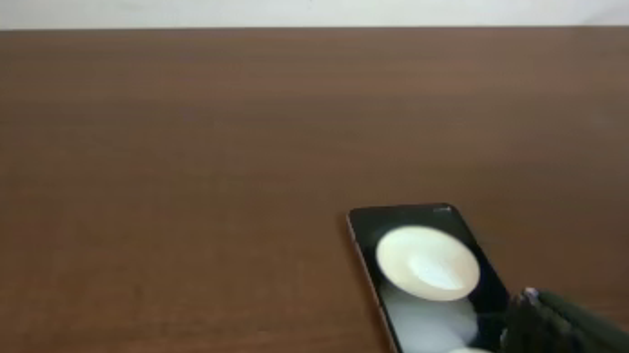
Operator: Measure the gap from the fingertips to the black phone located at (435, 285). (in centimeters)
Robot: 24.8
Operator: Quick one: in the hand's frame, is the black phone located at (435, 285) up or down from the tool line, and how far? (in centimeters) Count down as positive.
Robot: 15.0
